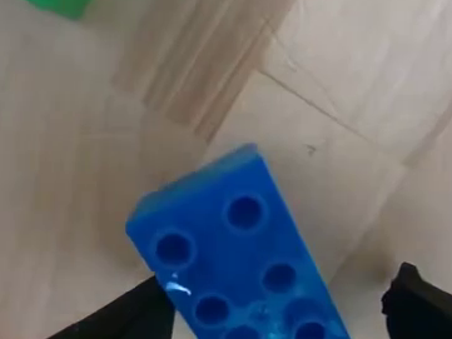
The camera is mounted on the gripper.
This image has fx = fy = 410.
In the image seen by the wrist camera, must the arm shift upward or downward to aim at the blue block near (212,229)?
Up.
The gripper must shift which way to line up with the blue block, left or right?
Left.
